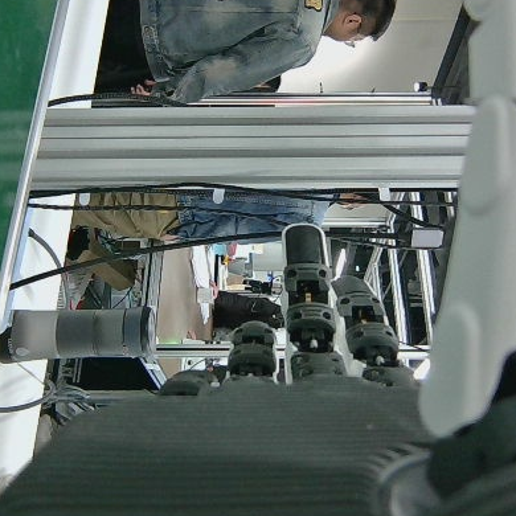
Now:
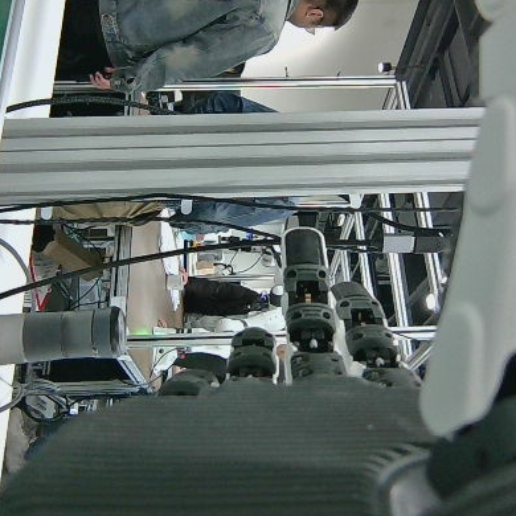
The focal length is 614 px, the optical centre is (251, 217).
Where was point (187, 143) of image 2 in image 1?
[220, 134]
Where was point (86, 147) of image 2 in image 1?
[124, 136]
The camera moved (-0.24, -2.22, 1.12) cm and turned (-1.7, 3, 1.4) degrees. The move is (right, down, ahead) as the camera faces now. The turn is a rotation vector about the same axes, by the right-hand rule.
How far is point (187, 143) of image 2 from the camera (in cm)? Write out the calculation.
In image 1: (220, 134)
Lens distortion: small
Without the rotation = (220, 134) rotated by (1.7, -3, -1.4) degrees = (185, 116)
Shift in y = 116 − 143 = -27 px
Pixels from centre = 116 − 217 = -101 px
Depth = (focal length × move down − pixels from centre × move ahead) ÷ shift = (614 × (-2.22) − (-101) × 1.12) ÷ (-27) = (-1363.08 − (-113.12)) ÷ (-27) = -1249.96 ÷ (-27) = 46.3 cm
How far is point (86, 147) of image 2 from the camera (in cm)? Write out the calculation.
In image 1: (124, 136)
Lens distortion: small
Without the rotation = (124, 136) rotated by (1.7, -3, -1.4) degrees = (87, 120)
Shift in y = 120 − 147 = -27 px
Pixels from centre = 120 − 217 = -97 px
Depth = (focal length × move down − pixels from centre × move ahead) ÷ shift = (614 × (-2.22) − (-97) × 1.12) ÷ (-27) = (-1363.08 − (-108.64)) ÷ (-27) = -1254.44 ÷ (-27) = 46.5 cm
